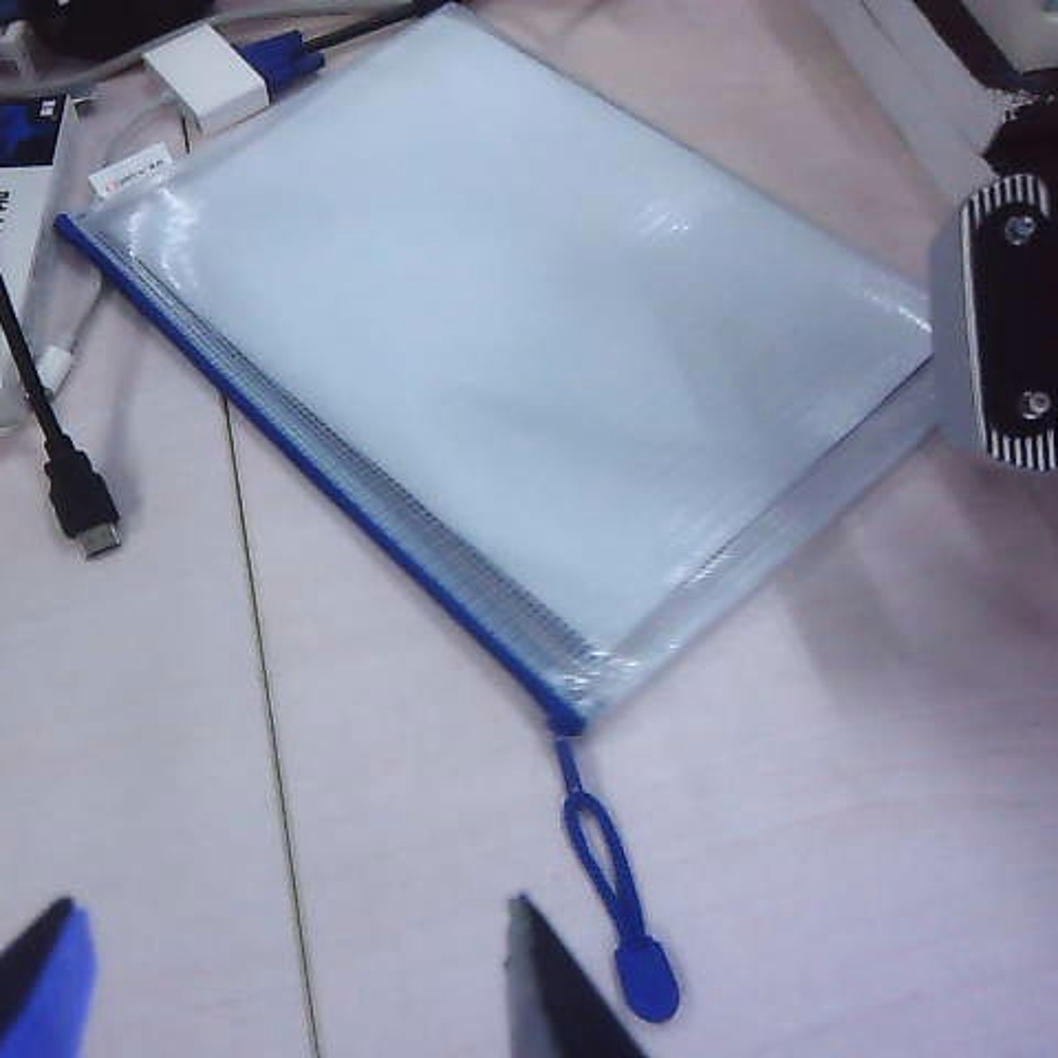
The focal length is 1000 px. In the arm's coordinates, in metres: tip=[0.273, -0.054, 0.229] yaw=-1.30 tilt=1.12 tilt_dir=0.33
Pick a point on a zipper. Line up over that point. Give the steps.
Zipper: at (329, 472)
Going straight down, the gripper lands: below the picture
Offset right in the picture ≈ -0.038 m
Offset up in the picture ≈ 0.207 m
Picture right, in the arm's axes = (cos(yaw), sin(yaw)) = (cos(-1.30), sin(-1.30)) = (0.267, -0.964)
Picture up, in the arm's axes = (-sin(yaw), cos(yaw)) = (0.964, 0.267)
Move = offset right × picture right + offset up × picture up = -0.038 × (0.267, -0.964) + 0.207 × (0.964, 0.267) = (0.189, 0.092) m
Target = tip + move = (0.273, -0.054) + (0.189, 0.092) = (0.462, 0.038) m
Length of the move = √(0.189² + 0.092²) = 0.210 m
Lined up to begin with (within 0.02 m)? 0.210 ≥ 0.02, so no
